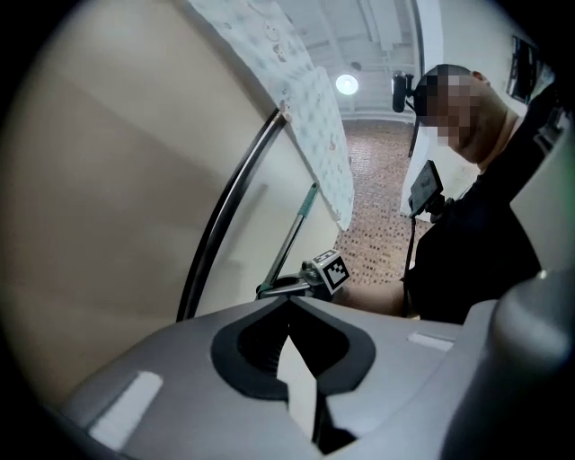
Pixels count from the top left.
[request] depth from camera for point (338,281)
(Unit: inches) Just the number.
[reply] 9.9
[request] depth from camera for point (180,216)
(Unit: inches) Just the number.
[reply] 7.7
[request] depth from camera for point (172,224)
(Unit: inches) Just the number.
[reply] 7.5
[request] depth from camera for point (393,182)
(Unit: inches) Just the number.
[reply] 90.3
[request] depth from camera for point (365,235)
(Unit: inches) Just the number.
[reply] 90.2
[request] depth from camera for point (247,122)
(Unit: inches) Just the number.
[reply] 9.6
